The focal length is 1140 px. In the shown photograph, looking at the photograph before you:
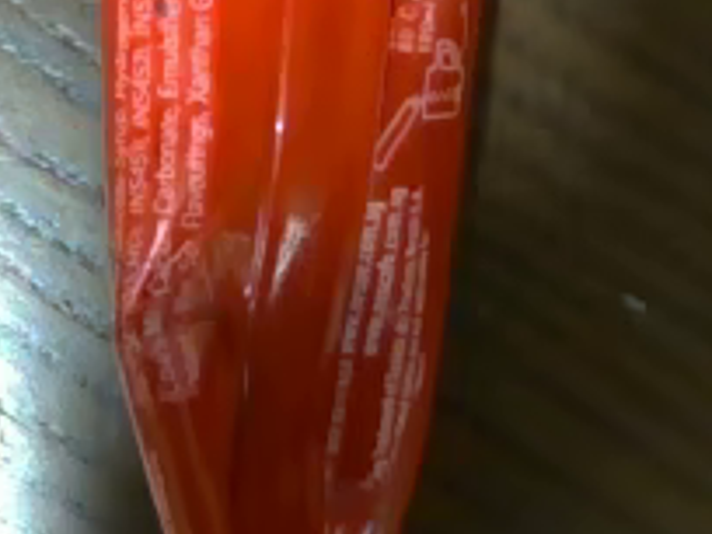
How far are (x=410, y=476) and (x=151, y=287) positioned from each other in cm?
2.5

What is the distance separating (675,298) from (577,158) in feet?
0.046

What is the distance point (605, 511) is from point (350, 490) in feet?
0.082

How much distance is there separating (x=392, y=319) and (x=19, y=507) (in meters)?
0.036

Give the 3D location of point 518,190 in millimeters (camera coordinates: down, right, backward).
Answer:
(-6, 12, -90)

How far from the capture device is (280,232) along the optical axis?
3.08 inches

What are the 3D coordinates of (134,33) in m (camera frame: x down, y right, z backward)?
(-0.016, -0.015, -0.077)

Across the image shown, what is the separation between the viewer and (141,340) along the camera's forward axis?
7.9 cm

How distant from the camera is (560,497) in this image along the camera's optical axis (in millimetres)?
96

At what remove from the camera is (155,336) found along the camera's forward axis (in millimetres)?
79

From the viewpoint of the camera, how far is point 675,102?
0.090m

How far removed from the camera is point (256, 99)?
76 millimetres

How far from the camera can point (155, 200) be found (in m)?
0.078

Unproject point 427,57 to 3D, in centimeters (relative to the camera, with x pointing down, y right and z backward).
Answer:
(-1.4, 0.5, -8.0)

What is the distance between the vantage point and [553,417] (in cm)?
9.5

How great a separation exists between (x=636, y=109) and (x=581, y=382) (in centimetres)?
2.2

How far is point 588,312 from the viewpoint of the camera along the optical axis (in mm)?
93

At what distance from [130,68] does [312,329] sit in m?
0.022
